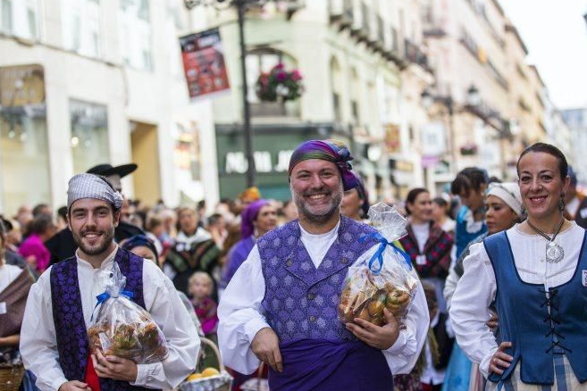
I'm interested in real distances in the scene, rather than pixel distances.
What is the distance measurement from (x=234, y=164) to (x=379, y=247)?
2875 cm

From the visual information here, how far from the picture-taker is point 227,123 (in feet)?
110

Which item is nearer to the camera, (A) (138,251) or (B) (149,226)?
(A) (138,251)

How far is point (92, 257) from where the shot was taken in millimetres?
5265

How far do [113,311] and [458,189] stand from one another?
5.09 metres

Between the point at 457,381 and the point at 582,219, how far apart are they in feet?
8.74

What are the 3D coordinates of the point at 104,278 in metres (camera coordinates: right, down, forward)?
(-0.86, 0.38, 5.06)

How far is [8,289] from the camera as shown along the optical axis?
7.36 meters

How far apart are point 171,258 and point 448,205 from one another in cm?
416

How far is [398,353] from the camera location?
15.8ft

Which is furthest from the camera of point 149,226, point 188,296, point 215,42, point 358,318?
point 215,42

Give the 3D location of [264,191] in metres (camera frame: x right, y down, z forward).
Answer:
(-0.85, -0.12, 33.27)

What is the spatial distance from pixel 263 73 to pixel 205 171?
5.76 meters

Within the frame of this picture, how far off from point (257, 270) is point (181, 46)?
1358 centimetres

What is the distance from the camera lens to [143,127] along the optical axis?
25.0 m

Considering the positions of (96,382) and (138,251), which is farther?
(138,251)

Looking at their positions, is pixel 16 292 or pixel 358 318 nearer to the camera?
pixel 358 318

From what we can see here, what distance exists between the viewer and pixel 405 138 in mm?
47736

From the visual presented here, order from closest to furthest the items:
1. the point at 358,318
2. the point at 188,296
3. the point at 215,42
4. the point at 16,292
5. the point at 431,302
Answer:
the point at 358,318 → the point at 16,292 → the point at 431,302 → the point at 188,296 → the point at 215,42

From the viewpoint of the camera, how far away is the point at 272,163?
3364cm

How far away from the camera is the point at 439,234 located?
981 centimetres

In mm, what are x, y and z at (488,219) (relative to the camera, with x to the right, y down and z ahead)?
(1264, 154, 7198)

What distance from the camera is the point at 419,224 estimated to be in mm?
10094
